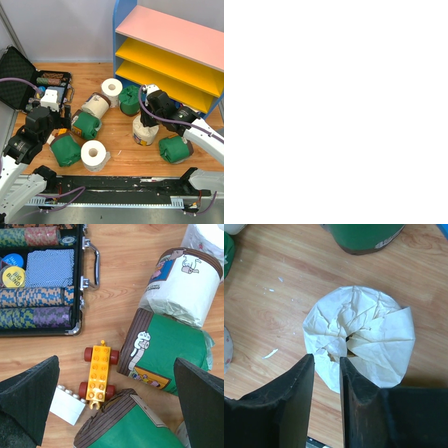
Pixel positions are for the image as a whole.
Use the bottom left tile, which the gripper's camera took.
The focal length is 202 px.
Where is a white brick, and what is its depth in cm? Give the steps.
Position in the image: (67, 405)
Endpoints: (59, 417), (72, 394)
Size in the image = sqrt((72 - 59)**2 + (417 - 394)**2) = 26 px
Real size ~ 4.2 cm
Depth = focal length * real size / size in the image = 202 * 4.2 / 26 = 32.6 cm
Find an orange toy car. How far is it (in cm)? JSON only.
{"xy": [99, 371], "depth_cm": 35.2}
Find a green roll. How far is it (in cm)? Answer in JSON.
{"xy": [135, 424], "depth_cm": 25.6}
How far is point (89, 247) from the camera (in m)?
0.45
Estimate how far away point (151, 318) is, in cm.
30.5
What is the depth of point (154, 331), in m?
0.29
